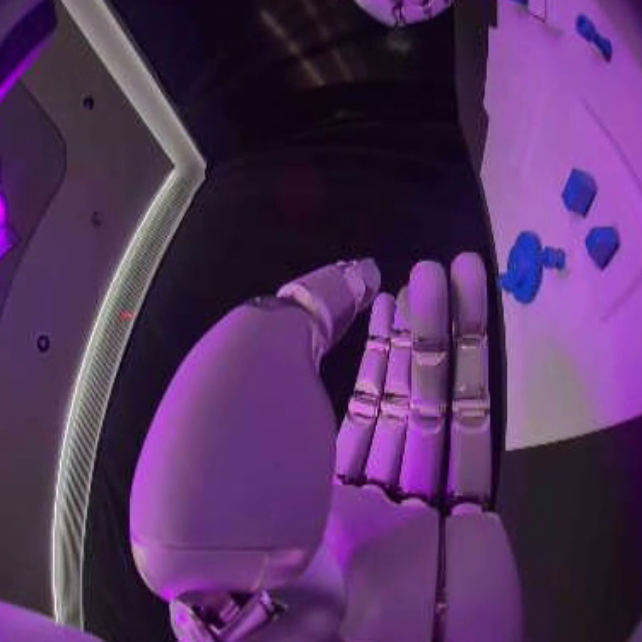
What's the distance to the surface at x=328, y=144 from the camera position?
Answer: about 950 mm
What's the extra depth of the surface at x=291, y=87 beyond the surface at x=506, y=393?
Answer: about 721 mm
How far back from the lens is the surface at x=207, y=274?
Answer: about 960 mm
